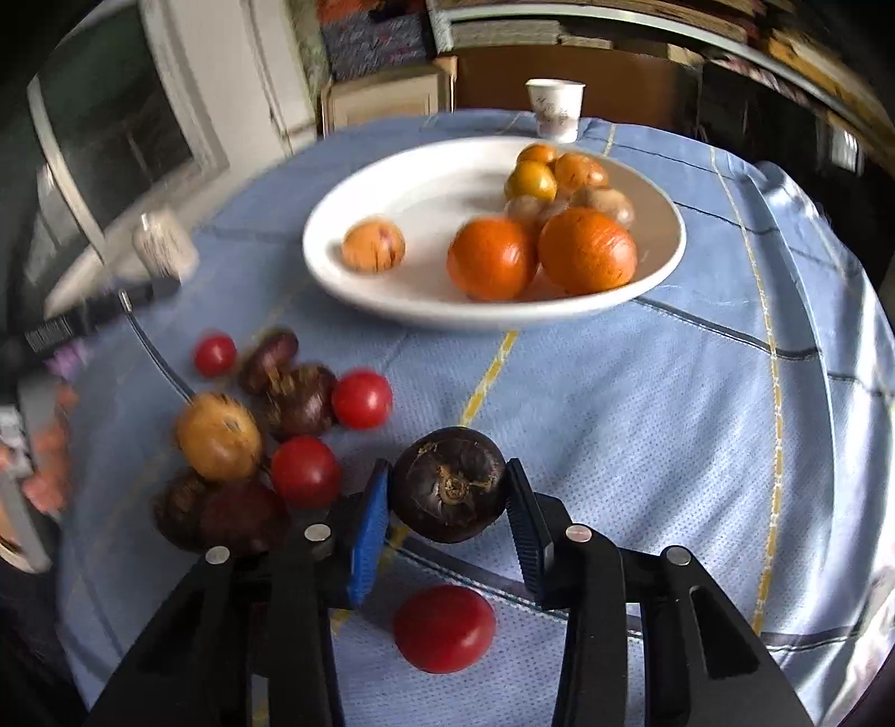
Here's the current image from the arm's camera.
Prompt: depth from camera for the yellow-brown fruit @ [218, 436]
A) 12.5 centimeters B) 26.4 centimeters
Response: A) 12.5 centimeters

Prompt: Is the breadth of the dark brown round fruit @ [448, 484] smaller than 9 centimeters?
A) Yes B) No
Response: A) Yes

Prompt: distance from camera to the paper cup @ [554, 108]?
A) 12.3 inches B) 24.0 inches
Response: A) 12.3 inches

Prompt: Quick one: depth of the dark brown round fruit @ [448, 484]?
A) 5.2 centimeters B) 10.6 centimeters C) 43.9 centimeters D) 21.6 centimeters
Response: B) 10.6 centimeters

